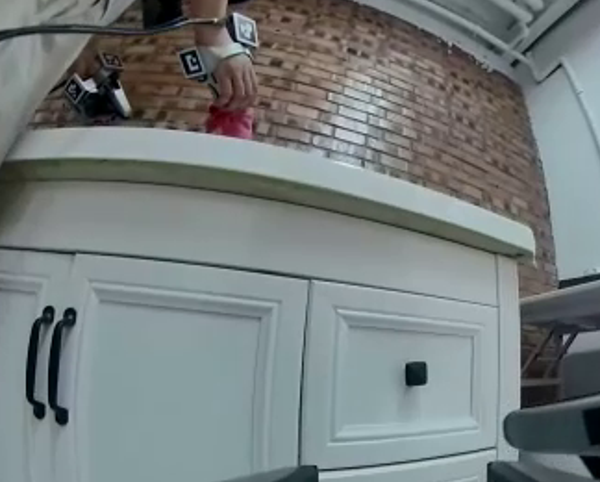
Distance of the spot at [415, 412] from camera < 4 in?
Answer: no
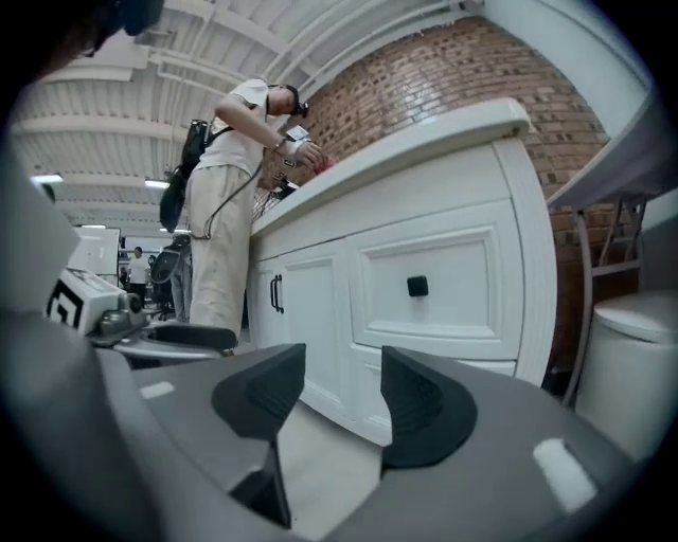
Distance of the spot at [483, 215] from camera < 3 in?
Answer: no
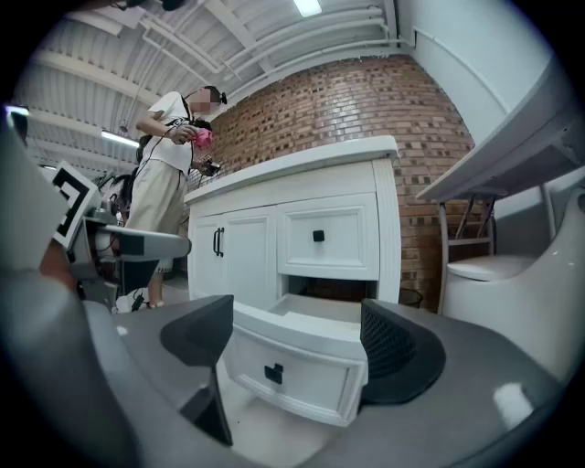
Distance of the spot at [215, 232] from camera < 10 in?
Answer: no
